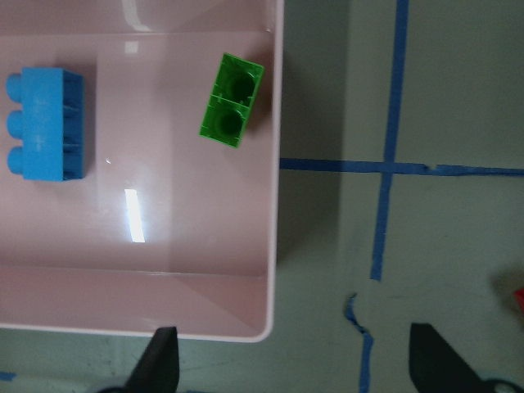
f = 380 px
To push the green block at (x=239, y=77) toward the light-blue block at (x=47, y=124), should I put my hand on the right or left side of the green block at (x=239, y=77), as seen from the camera?
Right
Sweeping across the picture rightward, which of the light-blue block at (x=47, y=124) or the green block at (x=239, y=77) gets touched last?
The green block
